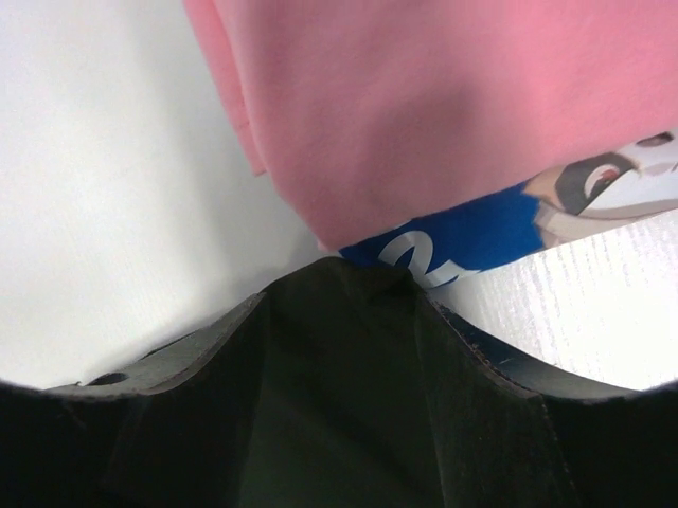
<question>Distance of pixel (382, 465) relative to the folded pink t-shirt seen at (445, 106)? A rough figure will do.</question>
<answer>174 millimetres</answer>
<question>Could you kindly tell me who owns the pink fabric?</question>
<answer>The photo can't show that.</answer>
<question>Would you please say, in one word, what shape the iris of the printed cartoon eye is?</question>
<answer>Round</answer>
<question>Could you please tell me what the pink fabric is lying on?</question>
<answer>The pink fabric is lying on a white surface.</answer>
